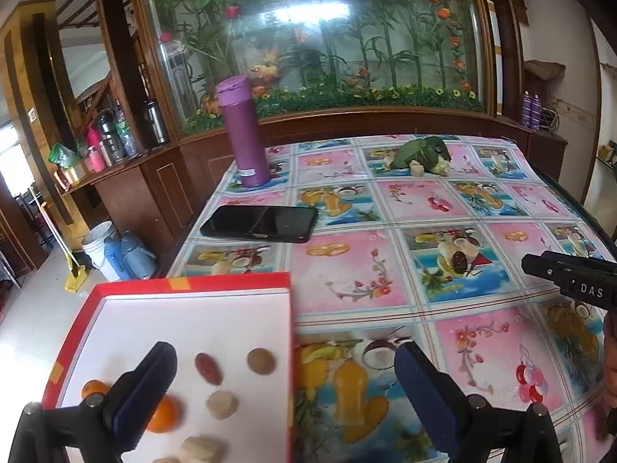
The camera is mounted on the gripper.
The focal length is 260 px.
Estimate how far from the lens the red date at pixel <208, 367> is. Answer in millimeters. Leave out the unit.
205
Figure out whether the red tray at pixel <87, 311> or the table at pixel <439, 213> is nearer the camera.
red tray
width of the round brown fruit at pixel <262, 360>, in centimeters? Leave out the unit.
2.5
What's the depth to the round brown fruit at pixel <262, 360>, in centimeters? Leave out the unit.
20.4
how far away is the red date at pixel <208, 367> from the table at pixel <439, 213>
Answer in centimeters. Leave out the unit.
36.5
